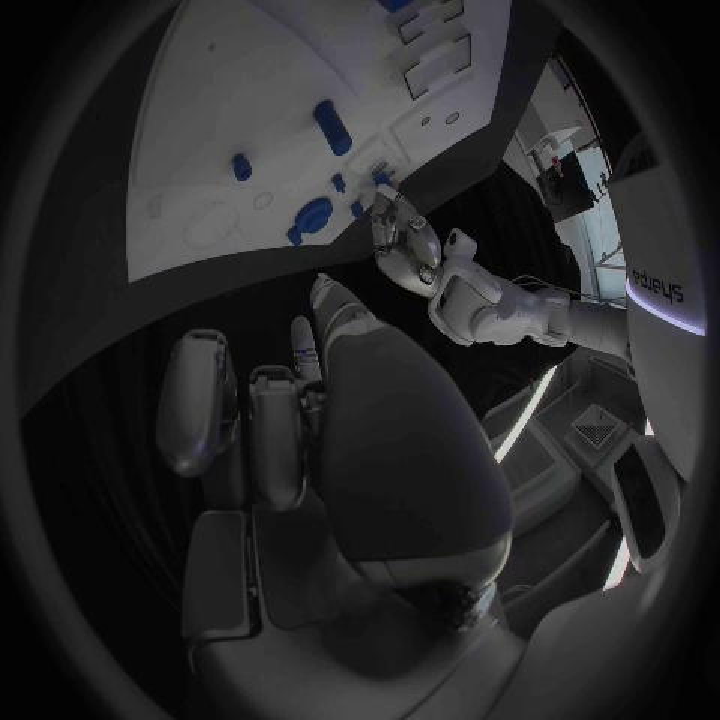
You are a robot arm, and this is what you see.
Query: what depth is the spot at pixel (447, 194) at
Result: 52.4 centimeters
Query: Report the depth value at the spot at pixel (389, 153).
Result: 21.5 centimeters
Query: The spot at pixel (245, 246) — depth?
Result: 24.5 centimeters
Query: How far off is the spot at pixel (372, 194) from whoever took this picture?
Result: 31.6 centimeters
Query: From the camera, how far is the spot at pixel (362, 189)?
Result: 28.5 centimeters
Query: The spot at pixel (362, 189) and the spot at pixel (245, 246): distance?
Result: 19.6 centimeters
Query: Based on this photo, what's the distance between the spot at pixel (372, 194) and the spot at pixel (389, 153)?
Result: 10.4 centimeters
